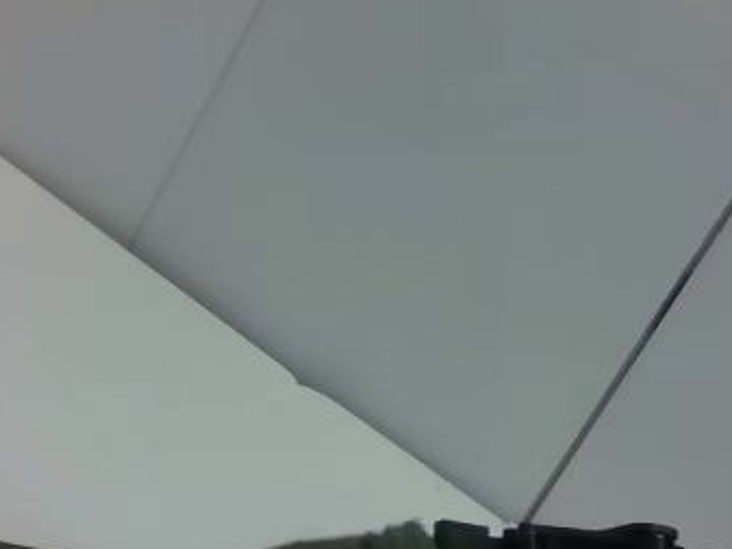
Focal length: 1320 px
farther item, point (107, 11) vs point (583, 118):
Point (107, 11)
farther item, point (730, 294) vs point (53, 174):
Point (53, 174)
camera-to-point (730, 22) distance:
34.0 inches
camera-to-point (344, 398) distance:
37.2 inches
